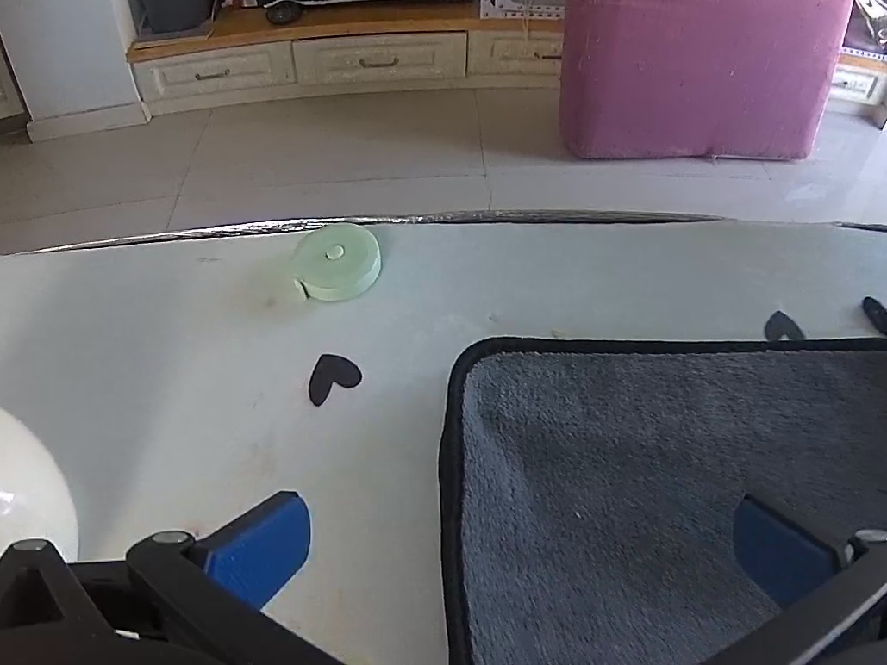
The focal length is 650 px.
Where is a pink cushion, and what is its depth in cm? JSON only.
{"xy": [707, 2], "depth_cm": 130.8}
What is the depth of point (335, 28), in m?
1.514
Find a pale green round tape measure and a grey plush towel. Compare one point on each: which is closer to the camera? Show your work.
Pale green round tape measure: at (339, 258), depth ~ 34.7 cm
Grey plush towel: at (597, 475), depth ~ 28.5 cm
Comparison: 28.5 < 34.7
Closer to the camera: grey plush towel
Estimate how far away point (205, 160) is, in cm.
151.8
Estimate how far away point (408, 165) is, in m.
1.537
